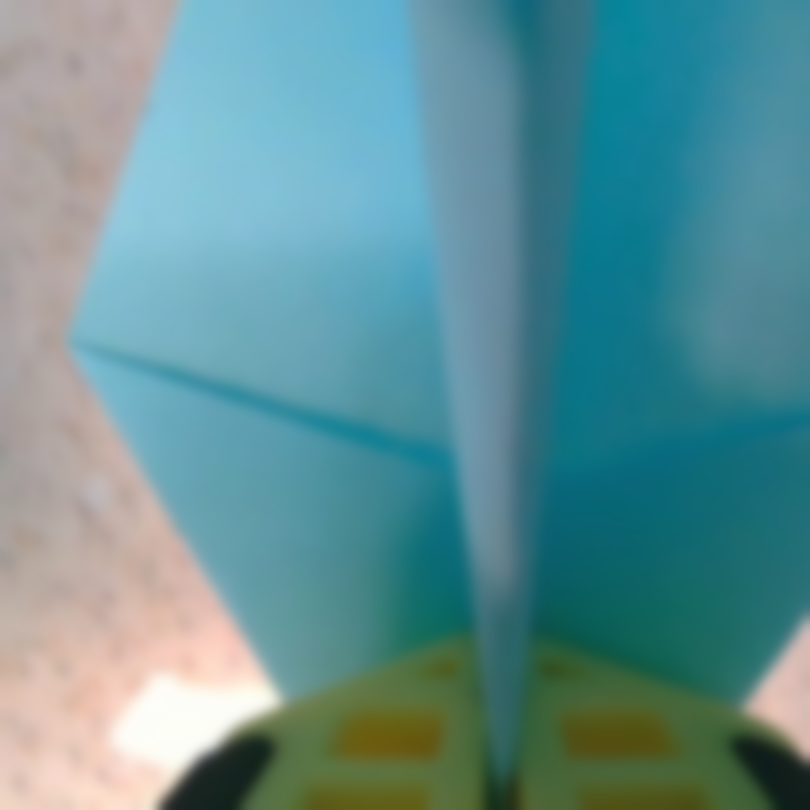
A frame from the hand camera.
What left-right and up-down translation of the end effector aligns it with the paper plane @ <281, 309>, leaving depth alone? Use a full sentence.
To aim the arm at the paper plane @ <281, 309>, jog it 2.6 cm left and 4.8 cm up.
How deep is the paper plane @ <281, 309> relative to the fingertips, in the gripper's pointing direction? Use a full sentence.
To be level with the paper plane @ <281, 309>, the gripper must still advance 1.0 cm.
